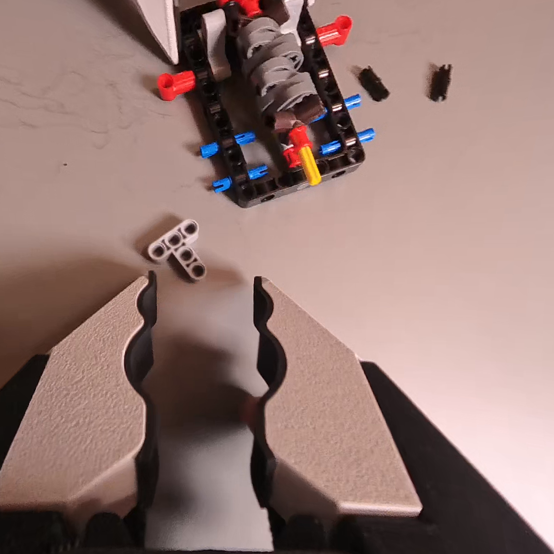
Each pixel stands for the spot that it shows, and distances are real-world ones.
The point at x=356, y=360 and the point at x=346, y=336 are 7 cm apart.
Of the point at x=61, y=417 and the point at x=356, y=360, the camera is farther from the point at x=356, y=360.
The point at x=391, y=477 lies at a distance from the point at x=540, y=378 of about 15 cm.
The distance from the camera to the point at x=346, y=336 comes out to 17 cm.
